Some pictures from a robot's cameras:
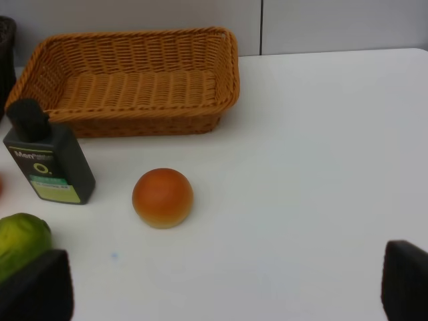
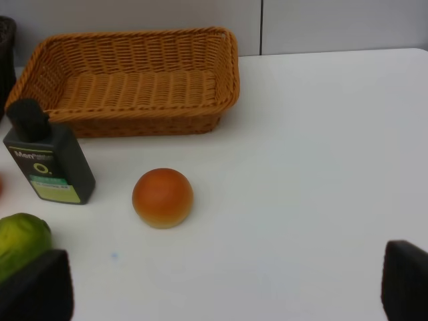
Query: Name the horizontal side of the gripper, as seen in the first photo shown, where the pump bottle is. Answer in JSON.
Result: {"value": "left"}
